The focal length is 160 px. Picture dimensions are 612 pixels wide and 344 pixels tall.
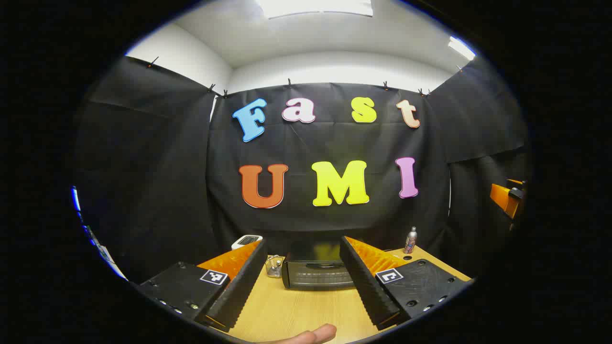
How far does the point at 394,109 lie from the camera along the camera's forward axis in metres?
0.863

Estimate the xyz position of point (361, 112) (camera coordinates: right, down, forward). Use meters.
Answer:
(0.386, -0.476, 0.887)

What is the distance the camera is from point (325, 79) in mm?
972

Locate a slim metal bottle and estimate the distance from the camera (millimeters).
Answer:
(409, 241), 558 millimeters

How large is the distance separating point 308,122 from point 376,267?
3.087 ft

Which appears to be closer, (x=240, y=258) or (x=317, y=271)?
(x=240, y=258)

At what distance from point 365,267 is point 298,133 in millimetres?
902

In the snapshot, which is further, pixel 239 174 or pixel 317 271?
pixel 239 174

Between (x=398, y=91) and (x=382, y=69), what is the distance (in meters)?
0.352

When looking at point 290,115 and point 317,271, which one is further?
point 290,115

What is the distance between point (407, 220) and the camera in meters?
0.753

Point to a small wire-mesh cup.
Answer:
[273, 266]

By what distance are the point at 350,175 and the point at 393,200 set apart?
12.46 inches

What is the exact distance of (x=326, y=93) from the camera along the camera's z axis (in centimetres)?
92.4

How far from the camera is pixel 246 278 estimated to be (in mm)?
77

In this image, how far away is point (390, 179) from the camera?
0.798 metres

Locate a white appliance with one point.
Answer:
(246, 241)

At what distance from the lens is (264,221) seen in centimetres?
83.7

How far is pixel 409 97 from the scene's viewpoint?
2.783ft

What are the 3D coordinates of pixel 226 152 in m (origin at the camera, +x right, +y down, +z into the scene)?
(-0.516, -0.169, 0.917)
